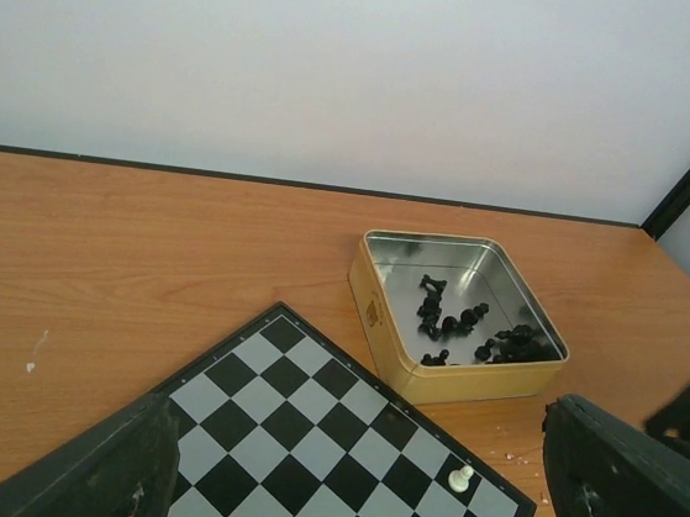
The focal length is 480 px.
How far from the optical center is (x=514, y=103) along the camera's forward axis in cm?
66.8

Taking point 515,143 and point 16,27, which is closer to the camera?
point 16,27

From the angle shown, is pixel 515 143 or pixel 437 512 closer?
pixel 437 512

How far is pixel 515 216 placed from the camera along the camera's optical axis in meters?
0.756

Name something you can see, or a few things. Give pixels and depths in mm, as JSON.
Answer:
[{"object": "chessboard", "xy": [324, 448], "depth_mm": 371}, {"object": "black chessmen", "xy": [468, 317], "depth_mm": 528}]

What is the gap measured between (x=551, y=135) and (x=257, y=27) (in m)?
0.454

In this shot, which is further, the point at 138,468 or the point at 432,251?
the point at 432,251

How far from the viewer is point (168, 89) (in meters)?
0.570

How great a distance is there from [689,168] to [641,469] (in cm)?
96.1

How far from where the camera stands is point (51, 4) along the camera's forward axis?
487 millimetres

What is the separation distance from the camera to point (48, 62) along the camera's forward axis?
1.723 ft

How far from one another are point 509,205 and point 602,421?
774mm

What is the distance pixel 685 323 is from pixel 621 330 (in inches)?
5.21

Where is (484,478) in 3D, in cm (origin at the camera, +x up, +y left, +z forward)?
(-17.8, -11.3, 38.9)

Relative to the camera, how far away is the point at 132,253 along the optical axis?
1.593 feet

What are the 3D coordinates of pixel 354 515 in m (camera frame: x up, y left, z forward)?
(-0.181, -0.007, 0.341)

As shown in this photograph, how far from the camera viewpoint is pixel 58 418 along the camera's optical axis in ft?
1.150

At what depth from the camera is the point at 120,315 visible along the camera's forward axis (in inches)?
16.88
